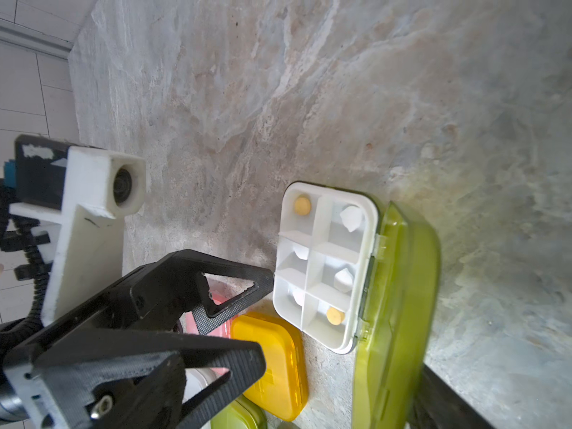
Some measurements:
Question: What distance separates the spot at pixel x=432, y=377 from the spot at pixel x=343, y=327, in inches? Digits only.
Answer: 3.5

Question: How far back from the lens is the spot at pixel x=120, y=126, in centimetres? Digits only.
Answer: 39.9

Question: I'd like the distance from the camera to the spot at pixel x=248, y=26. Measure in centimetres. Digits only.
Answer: 19.9

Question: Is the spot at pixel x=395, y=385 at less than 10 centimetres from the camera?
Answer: Yes

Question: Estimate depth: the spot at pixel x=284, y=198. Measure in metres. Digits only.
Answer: 0.179

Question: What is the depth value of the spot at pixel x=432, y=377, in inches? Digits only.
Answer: 3.0

